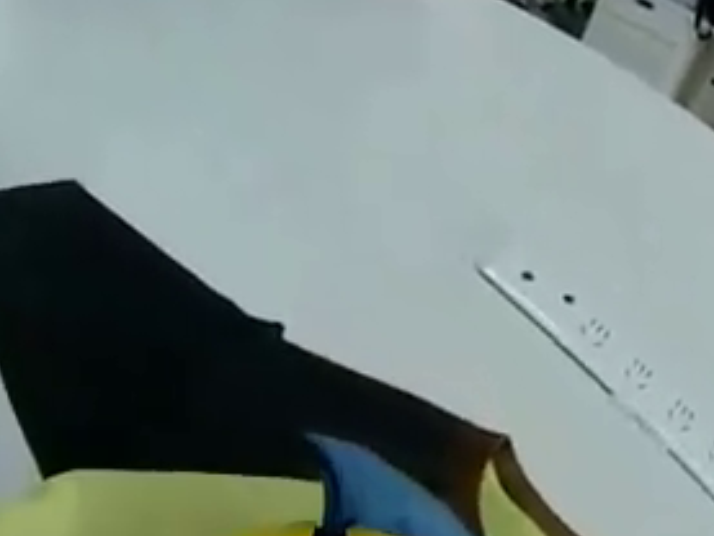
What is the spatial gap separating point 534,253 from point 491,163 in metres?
0.109

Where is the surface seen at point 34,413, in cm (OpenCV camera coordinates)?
(-16.1, 7.4, 23.4)

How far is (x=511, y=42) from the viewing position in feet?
2.283

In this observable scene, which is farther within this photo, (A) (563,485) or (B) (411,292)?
(B) (411,292)

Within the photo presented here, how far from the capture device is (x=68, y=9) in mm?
570

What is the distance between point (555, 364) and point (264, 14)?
0.533 m

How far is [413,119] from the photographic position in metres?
0.488

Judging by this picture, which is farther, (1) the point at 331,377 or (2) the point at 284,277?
(2) the point at 284,277

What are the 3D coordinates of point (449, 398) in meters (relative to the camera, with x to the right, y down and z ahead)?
(0.051, 0.071, 0.291)

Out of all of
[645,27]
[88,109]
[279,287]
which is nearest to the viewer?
[279,287]

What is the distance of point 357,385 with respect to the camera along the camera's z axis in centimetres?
28.3

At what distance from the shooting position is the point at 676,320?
36.9cm

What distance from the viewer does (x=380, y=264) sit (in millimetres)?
352

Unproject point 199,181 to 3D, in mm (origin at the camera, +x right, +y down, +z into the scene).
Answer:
(-112, -62, 377)

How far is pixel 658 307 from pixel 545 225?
112 millimetres

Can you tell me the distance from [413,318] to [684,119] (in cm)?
59.5

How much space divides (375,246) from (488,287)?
8.0 cm

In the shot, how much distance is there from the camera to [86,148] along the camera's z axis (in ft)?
1.256

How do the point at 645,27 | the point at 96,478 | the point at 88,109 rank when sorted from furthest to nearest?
the point at 645,27
the point at 88,109
the point at 96,478

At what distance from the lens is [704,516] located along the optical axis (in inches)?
10.17

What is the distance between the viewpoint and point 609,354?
1.095 feet

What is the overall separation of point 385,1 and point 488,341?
58.5 centimetres
